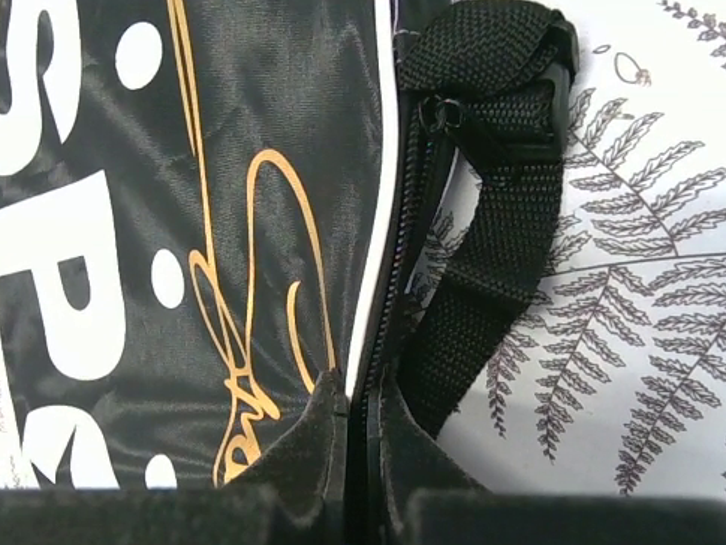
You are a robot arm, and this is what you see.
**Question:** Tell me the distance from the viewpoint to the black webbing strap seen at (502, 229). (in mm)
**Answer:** Roughly 134 mm

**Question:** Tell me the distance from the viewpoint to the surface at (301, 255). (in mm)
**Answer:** Roughly 170 mm

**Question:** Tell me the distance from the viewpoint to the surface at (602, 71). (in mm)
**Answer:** Roughly 124 mm

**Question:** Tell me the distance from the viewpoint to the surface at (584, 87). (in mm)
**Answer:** Roughly 126 mm

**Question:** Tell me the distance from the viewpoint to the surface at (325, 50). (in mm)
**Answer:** Roughly 161 mm

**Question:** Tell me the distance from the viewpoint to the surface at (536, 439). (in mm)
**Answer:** Roughly 133 mm

